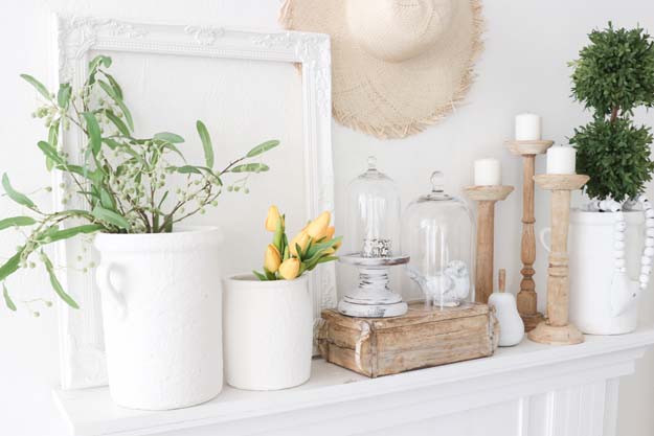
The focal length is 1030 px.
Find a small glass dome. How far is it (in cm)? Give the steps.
Location: (440, 245)
Opposite edges: (432, 174), (446, 305)
Apparent size = sqrt((446 - 432)^2 + (305 - 174)^2) = 132 px
Actual size: about 23.3 cm
Distance from the camera = focal length * actual size / apparent size = 1030 * 23.3 / 132 = 181.8 cm
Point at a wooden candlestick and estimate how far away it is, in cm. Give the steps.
Location: (528, 235)
Opposite edges: (528, 141), (528, 329)
Apparent size = 329 - 141 = 188 px
Actual size: about 35.3 cm
Distance from the camera = focal length * actual size / apparent size = 1030 * 35.3 / 188 = 193.4 cm
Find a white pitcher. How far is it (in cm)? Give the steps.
Location: (601, 273)
Opposite edges: (600, 212), (606, 334)
Apparent size = sqrt((606 - 600)^2 + (334 - 212)^2) = 122 px
Actual size: about 22.1 cm
Distance from the camera = focal length * actual size / apparent size = 1030 * 22.1 / 122 = 186.6 cm
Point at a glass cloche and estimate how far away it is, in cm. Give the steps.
Location: (374, 245)
Opposite edges: (371, 157), (371, 316)
Apparent size = 316 - 157 = 159 px
Actual size: about 27.1 cm
Distance from the camera = focal length * actual size / apparent size = 1030 * 27.1 / 159 = 175.6 cm
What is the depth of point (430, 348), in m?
1.674
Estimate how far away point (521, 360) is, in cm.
175.1
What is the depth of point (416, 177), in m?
1.868
